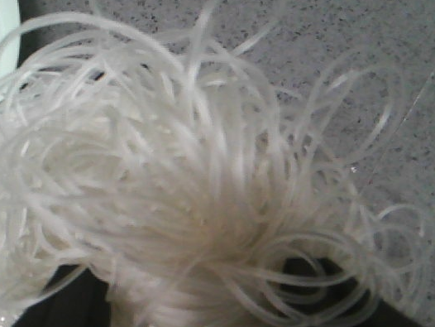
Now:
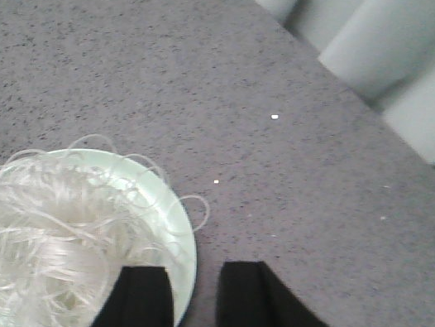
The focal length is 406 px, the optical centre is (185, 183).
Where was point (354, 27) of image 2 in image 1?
out of view
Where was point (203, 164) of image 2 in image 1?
out of view
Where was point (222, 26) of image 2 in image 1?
out of view
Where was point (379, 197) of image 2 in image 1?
out of view
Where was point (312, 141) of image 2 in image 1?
out of view
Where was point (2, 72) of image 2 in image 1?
out of view
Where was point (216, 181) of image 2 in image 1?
out of view
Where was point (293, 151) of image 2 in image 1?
out of view
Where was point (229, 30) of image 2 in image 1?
out of view
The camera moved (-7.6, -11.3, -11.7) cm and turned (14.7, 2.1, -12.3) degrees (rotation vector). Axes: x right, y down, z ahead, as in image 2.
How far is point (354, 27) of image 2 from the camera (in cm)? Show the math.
Same point in image 1: out of view, so can't triangulate
Depth by eye ≈ 42.5 cm
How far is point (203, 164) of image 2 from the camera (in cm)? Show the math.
Same point in image 1: out of view, so can't triangulate
Depth by eye ≈ 37.9 cm
